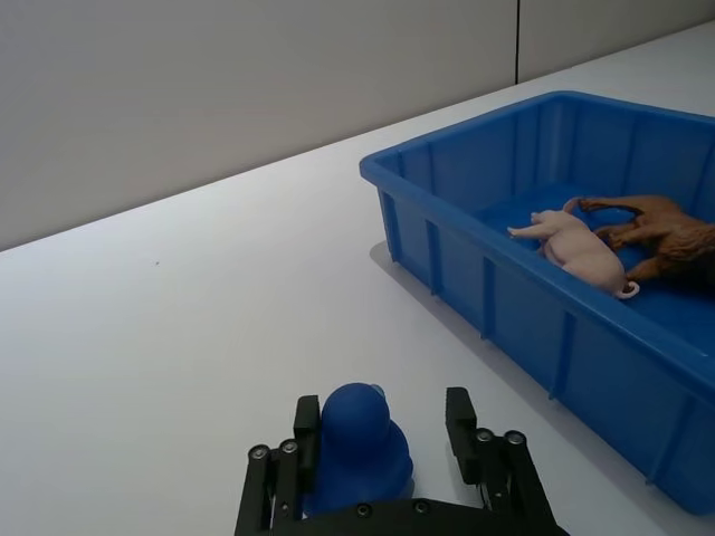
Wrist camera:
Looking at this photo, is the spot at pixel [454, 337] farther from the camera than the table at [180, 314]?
Nope.
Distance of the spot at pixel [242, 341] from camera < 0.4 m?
Yep.
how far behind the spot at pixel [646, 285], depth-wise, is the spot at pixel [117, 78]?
Around 0.164 m.
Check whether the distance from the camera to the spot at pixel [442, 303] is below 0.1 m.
Nope.
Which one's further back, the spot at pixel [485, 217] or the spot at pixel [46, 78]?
The spot at pixel [46, 78].
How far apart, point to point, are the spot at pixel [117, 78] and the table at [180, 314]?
Around 0.261 m.
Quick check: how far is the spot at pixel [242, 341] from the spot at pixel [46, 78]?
Around 0.317 m.
